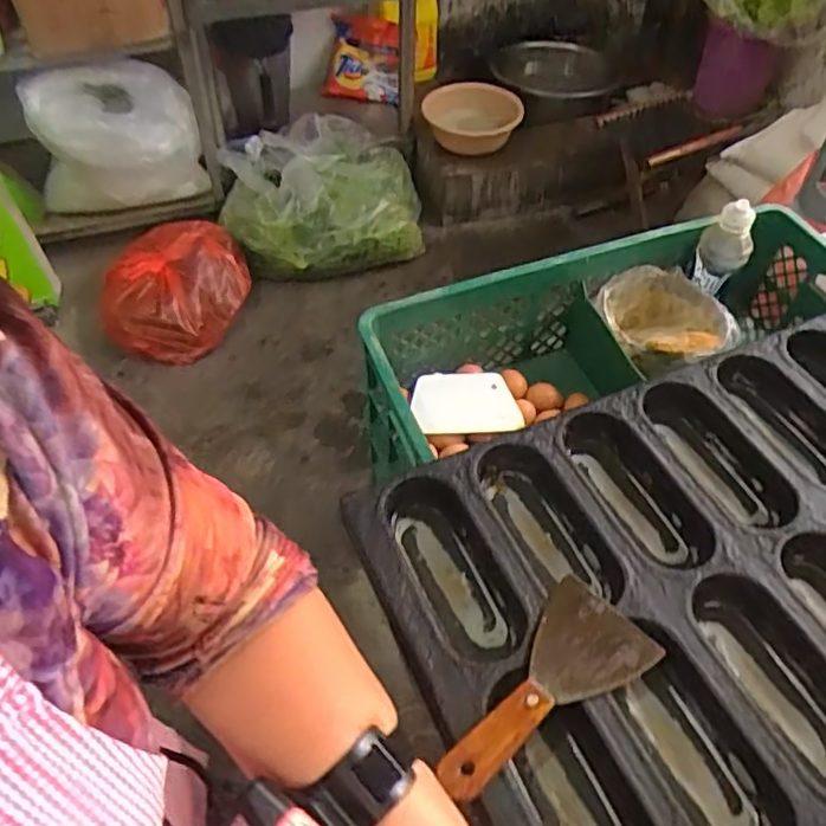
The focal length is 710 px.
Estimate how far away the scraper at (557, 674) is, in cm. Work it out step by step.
Opposite edges: (435, 772), (630, 619)
Real size ≈ 18.5 cm
Size in pixels = √((630 − 435)² + (772 − 619)²) = 248 px
Distance = focal length × real size / size in pixels = 710 × 18.5 / 248 = 53.0 cm
